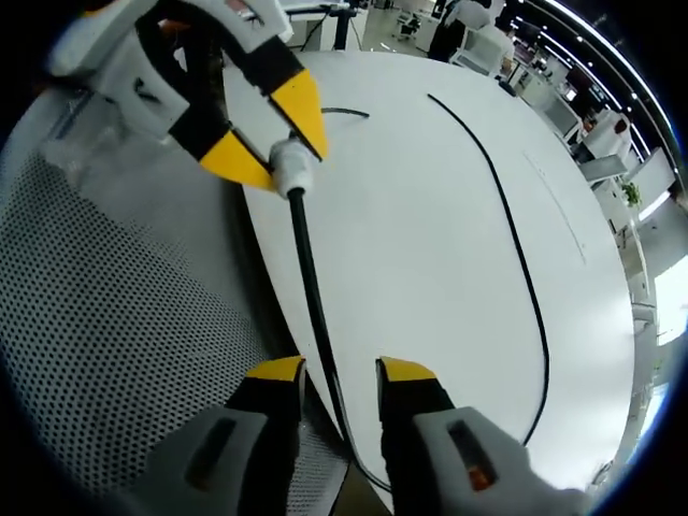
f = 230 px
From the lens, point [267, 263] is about 0.201 m away.
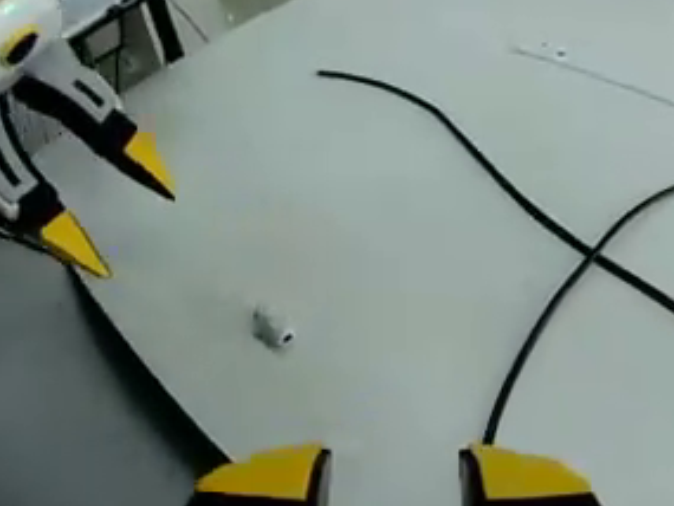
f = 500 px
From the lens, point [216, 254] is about 0.437 m away.
